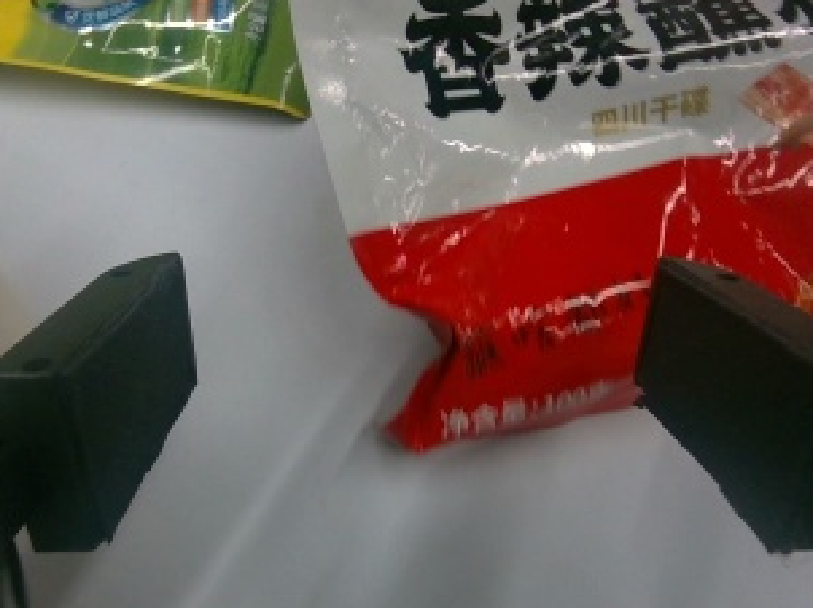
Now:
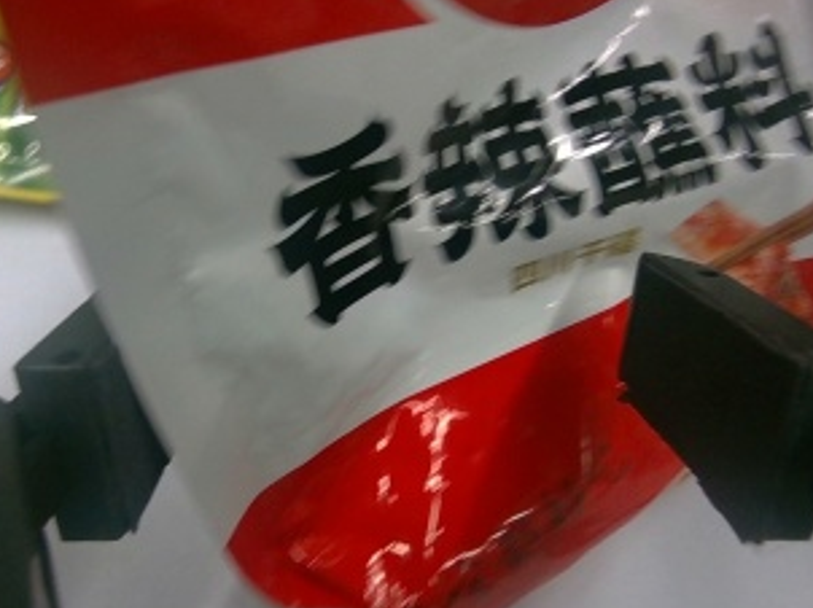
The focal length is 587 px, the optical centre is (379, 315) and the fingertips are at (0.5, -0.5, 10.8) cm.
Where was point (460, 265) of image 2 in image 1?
[545, 104]
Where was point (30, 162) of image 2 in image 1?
[176, 61]
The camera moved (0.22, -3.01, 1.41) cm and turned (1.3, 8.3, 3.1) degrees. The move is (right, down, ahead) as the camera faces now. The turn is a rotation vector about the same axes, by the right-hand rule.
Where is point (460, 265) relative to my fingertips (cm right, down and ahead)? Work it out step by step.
Match in image 1: (545, 104)
Lens distortion: small
With the camera's turn undone = (545, 104) rotated by (-1.3, -8.3, -3.1) degrees = (445, 119)
Shift in y = 119 - 265 = -146 px
Pixels from centre = 119 - 315 = -196 px
Depth = (focal length * move down - pixels from centre * move ahead) / shift = (587 * (-3.01) - (-196) * 1.41) / (-146) = (-1766.87 - (-276.36)) / (-146) = -1490.51 / (-146) = 10.2 cm
Right of the camera = (x - centre x) * depth / focal length = (460 - 379) * 10.2 / 587 = 1.4 cm
Down from the camera = (y - centre y) * depth / focal length = (265 - 315) * 10.2 / 587 = -0.9 cm
From the fingertips = (right, down, depth) - fingertips = (1.4, -0.9, 10.2) - (0.5, -0.5, 10.8) = (0.9, -0.4, -0.6) cm
Would closing now pinch that exact spot? yes
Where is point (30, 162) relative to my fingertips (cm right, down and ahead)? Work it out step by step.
Match in image 1: (176, 61)
Lens distortion: small
With the camera's turn undone = (176, 61) rotated by (-1.3, -8.3, -3.1) degrees = (63, 75)
Shift in y = 75 - 162 = -87 px
Pixels from centre = 75 - 315 = -240 px
Depth = (focal length * move down - pixels from centre * move ahead) / shift = (587 * (-3.01) - (-240) * 1.41) / (-87) = (-1766.87 - (-338.4)) / (-87) = -1428.47 / (-87) = 16.4 cm
Right of the camera ~ -9.9 cm
Down from the camera ~ -4.3 cm
From the fingertips = (right, down, depth) - fingertips = (-9.9, -4.3, 16.4) - (0.5, -0.5, 10.8) = (-10.4, -3.8, 5.6) cm
Would closing now pinch that exact spot? no
